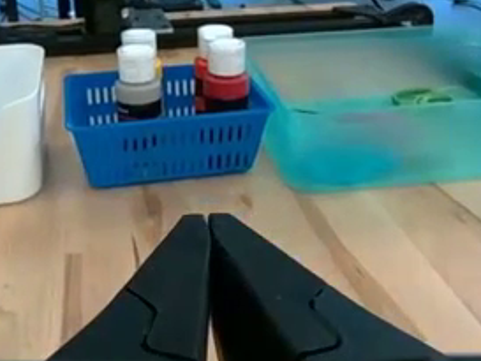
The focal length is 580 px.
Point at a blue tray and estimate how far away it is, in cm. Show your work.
Position in the image: (180, 145)
Opposite edges: (71, 132), (268, 114)
Apparent size = sqrt((268 - 71)**2 + (132 - 114)**2) = 198 px
Physical size ~ 14.1 cm
Distance = focal length * physical size / apparent size = 580 * 14.1 / 198 = 41.3 cm
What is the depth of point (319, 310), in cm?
6.9
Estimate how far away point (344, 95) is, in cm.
57.7
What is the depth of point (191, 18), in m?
0.79
